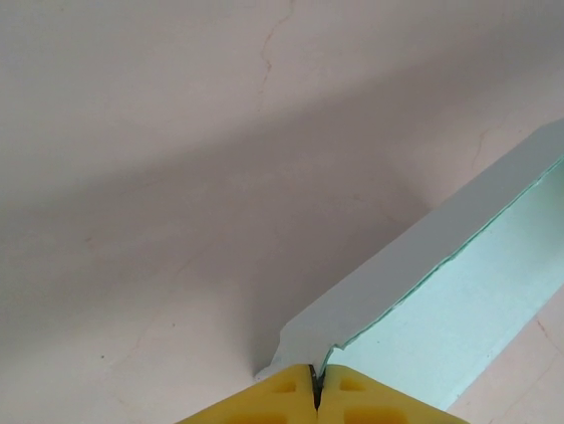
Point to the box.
<473, 302>

